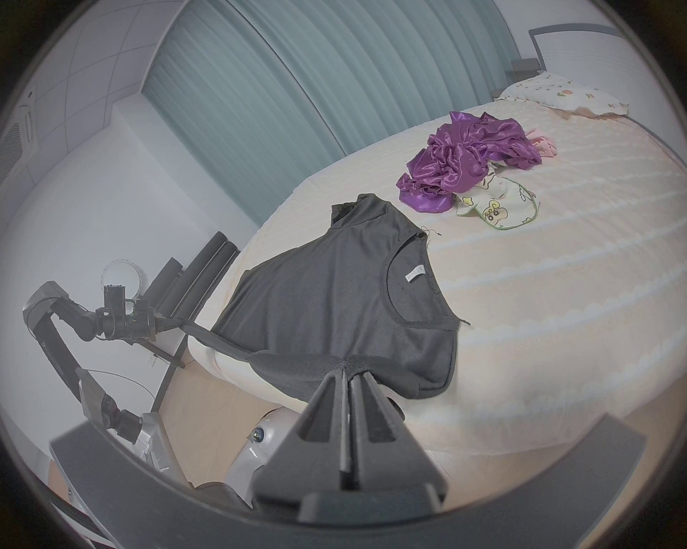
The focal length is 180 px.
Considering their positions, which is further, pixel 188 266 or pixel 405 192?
pixel 188 266

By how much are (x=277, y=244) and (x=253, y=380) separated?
0.498m

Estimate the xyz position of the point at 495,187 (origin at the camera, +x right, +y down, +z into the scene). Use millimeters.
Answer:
(238, -136, 223)

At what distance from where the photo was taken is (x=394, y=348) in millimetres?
198

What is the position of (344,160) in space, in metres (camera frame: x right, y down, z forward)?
(0.009, -0.797, 1.173)

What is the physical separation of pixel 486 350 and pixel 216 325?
625 millimetres

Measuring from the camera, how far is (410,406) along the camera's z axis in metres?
0.158

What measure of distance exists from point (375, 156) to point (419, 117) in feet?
2.683

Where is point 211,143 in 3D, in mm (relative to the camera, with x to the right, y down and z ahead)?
(-1529, -1528, 1580)

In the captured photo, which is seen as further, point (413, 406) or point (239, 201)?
point (239, 201)

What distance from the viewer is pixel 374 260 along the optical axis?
322 mm

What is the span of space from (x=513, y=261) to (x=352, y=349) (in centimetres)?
24.2

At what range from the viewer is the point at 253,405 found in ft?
2.541

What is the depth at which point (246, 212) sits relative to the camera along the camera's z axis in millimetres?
2346

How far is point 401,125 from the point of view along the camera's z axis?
119.5cm

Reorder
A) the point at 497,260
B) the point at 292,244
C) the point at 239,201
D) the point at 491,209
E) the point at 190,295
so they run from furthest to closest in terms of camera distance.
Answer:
the point at 239,201
the point at 190,295
the point at 292,244
the point at 491,209
the point at 497,260

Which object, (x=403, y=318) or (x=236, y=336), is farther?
(x=236, y=336)

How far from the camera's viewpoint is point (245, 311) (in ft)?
1.488

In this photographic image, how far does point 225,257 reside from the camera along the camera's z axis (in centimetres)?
204.1

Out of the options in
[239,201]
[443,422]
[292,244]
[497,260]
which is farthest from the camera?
[239,201]

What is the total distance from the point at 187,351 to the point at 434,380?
2552 millimetres

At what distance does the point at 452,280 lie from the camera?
22.5cm

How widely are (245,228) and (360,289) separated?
2.585m
